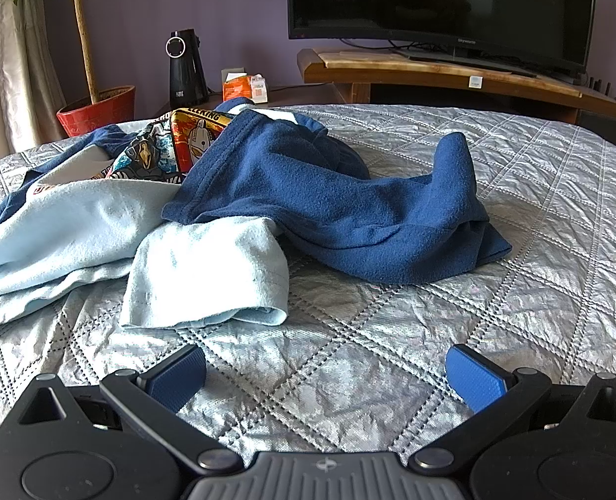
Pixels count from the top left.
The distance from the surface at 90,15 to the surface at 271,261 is 1.227m.
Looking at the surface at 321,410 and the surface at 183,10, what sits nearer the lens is the surface at 321,410.
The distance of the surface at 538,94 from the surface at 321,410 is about 0.931m.
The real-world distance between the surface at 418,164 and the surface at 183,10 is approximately 1.009m.
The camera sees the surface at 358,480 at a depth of 0.052m.
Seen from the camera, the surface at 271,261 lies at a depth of 0.180m.
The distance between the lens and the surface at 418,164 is 0.368m.
